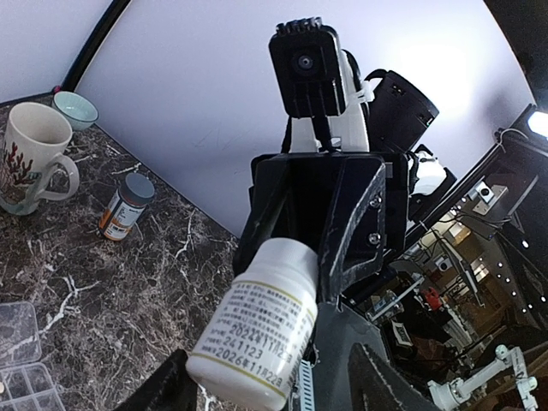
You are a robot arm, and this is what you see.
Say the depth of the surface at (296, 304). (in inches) 3.6in.
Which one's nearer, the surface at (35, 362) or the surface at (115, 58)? The surface at (35, 362).
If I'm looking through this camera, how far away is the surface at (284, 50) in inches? 5.3in.
